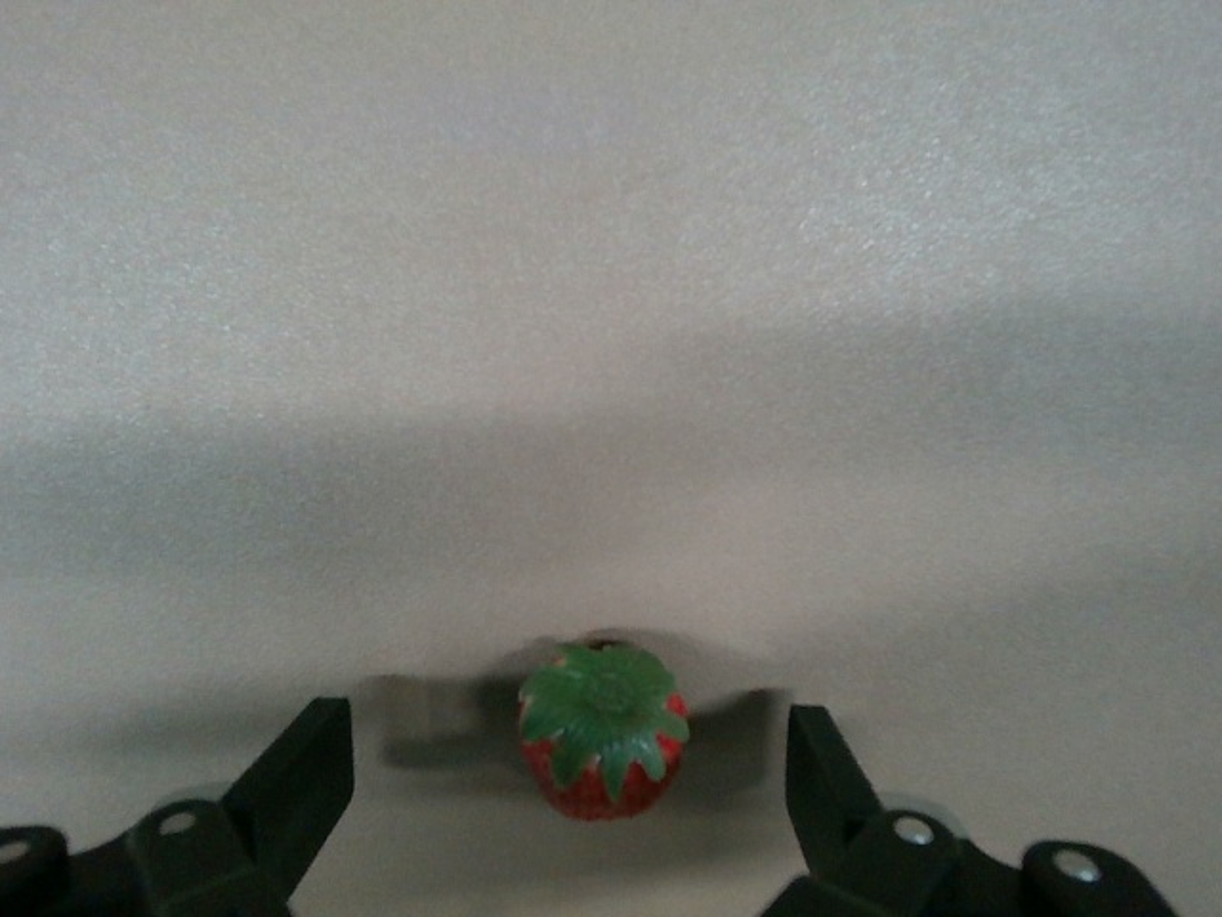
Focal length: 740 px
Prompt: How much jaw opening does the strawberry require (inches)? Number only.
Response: 1.2

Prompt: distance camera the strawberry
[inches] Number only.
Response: 5.3

